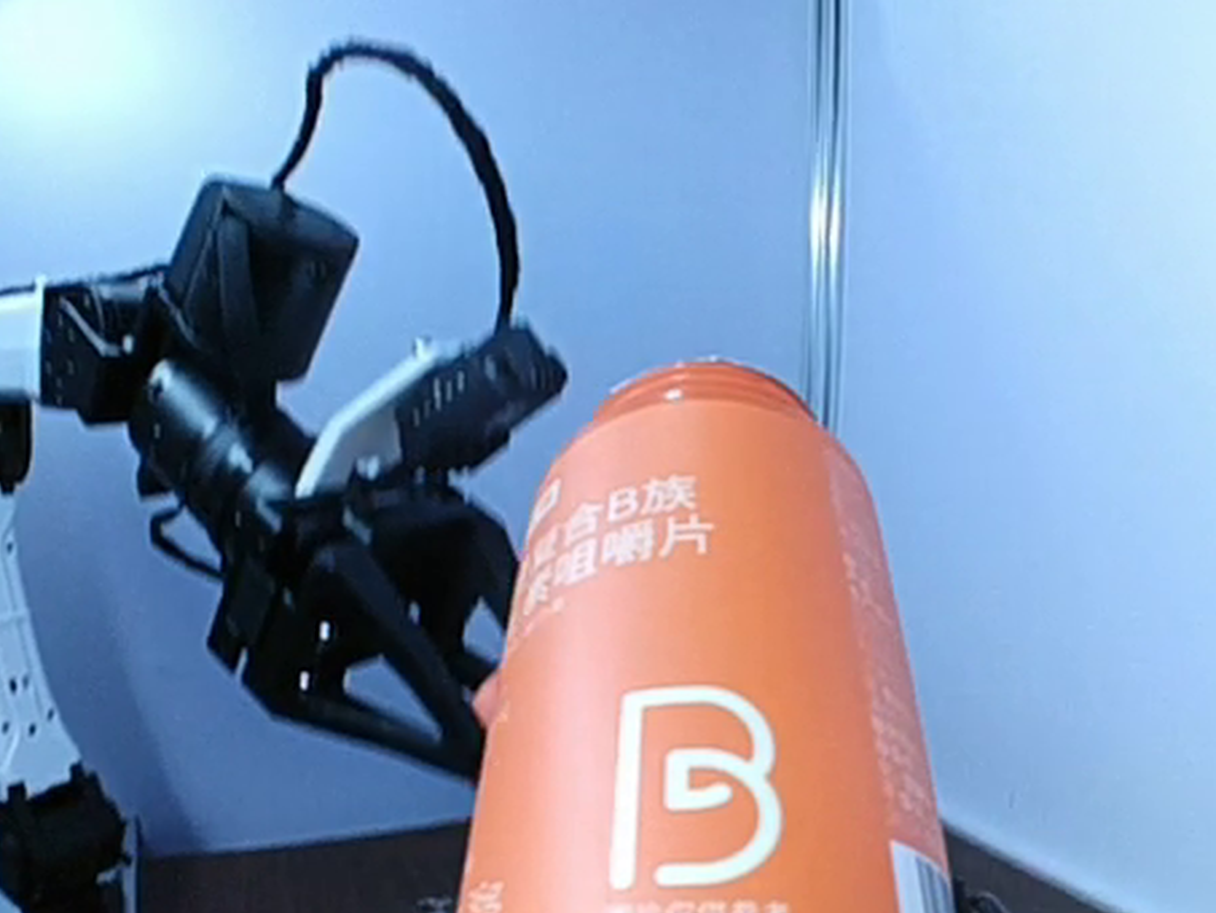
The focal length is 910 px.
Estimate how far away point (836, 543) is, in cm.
10.4
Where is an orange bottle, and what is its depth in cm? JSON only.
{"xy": [707, 908], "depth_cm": 6.5}
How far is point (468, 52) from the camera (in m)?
0.774
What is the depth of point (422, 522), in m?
0.303
